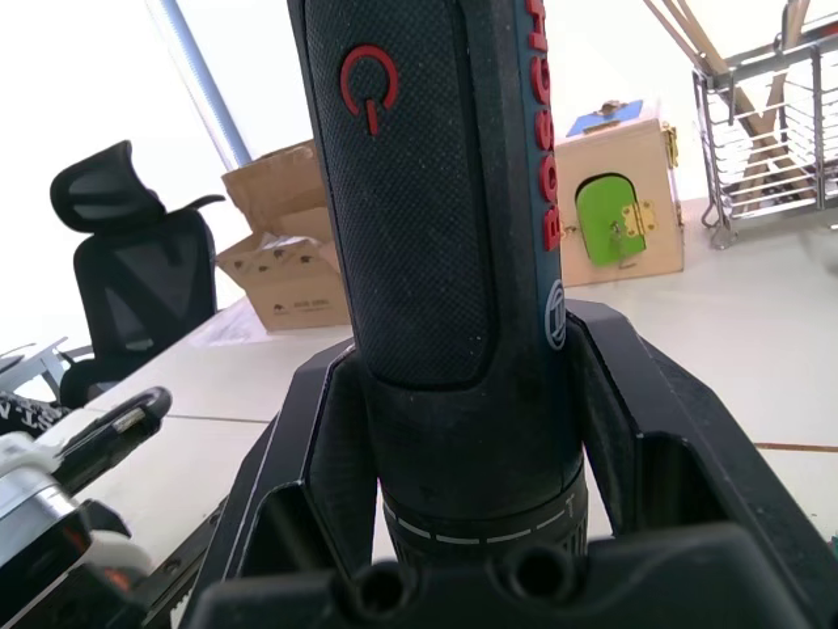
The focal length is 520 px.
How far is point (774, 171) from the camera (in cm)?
39.6
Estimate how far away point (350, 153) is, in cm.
6.8
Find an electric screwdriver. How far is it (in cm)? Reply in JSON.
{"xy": [428, 92], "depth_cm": 6.2}
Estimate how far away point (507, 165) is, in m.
0.065
